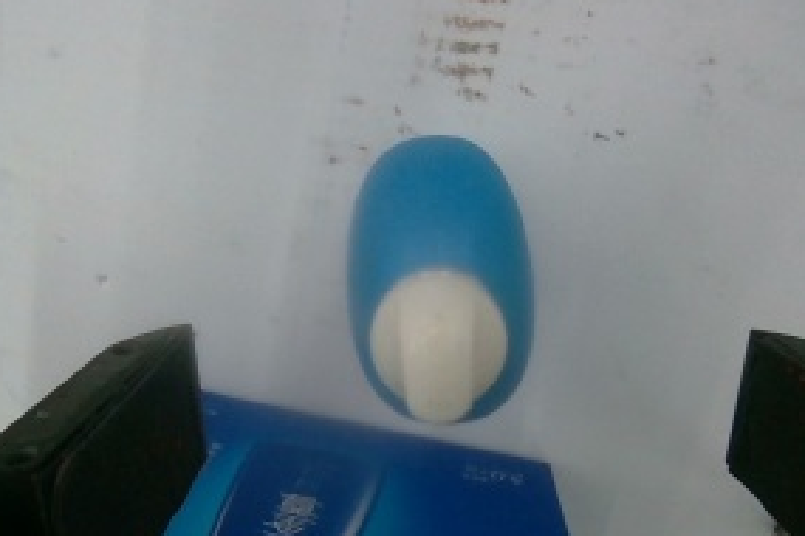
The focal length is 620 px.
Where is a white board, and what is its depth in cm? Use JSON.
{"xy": [710, 114], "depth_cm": 30.6}
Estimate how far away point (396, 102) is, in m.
0.32
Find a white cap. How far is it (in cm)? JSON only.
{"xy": [439, 334], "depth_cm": 14.0}
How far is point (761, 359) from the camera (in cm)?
8.9
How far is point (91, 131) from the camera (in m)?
0.33
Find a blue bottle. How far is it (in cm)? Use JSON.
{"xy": [439, 246], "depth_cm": 15.6}
